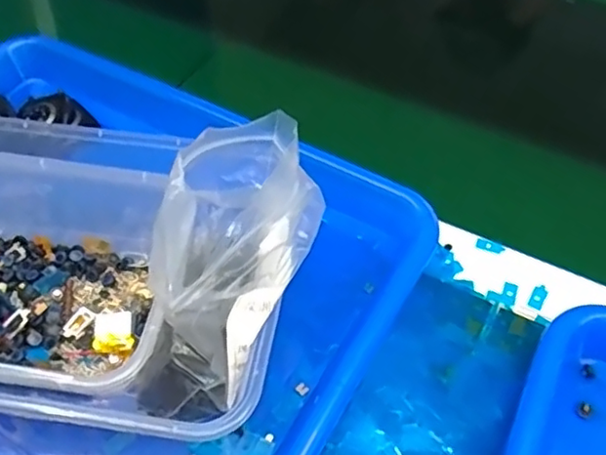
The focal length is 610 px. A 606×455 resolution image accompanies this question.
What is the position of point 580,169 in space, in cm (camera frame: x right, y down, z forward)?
(80.6, -16.9, 175.1)

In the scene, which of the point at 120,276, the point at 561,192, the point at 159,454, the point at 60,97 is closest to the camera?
the point at 159,454

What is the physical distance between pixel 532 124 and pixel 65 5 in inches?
54.24

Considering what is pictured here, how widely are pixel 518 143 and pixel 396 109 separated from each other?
41.8 centimetres

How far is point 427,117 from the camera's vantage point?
6.478 feet

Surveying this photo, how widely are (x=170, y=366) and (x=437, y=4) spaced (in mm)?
2267

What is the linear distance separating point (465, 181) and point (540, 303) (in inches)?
66.39

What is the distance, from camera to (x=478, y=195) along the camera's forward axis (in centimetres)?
194.1

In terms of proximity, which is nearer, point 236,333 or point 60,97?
point 236,333

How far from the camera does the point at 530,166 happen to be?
1.858 m

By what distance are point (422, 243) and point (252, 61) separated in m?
1.830

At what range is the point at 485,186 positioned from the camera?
191.6 centimetres

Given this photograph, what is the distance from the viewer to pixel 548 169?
1.814m

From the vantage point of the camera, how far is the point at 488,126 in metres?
1.903

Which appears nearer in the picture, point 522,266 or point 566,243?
point 522,266

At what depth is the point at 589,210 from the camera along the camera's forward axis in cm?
177.2

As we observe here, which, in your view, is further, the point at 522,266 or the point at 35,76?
the point at 35,76

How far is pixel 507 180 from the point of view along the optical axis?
1.890 m

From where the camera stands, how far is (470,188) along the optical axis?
1.948 m

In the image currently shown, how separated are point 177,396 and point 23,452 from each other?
0.254 feet

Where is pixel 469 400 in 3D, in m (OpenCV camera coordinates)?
(0.083, 0.086, 0.301)

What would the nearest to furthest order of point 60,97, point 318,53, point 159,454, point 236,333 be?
1. point 236,333
2. point 159,454
3. point 60,97
4. point 318,53

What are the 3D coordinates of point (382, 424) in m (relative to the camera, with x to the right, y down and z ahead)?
(0.038, 0.094, 0.290)
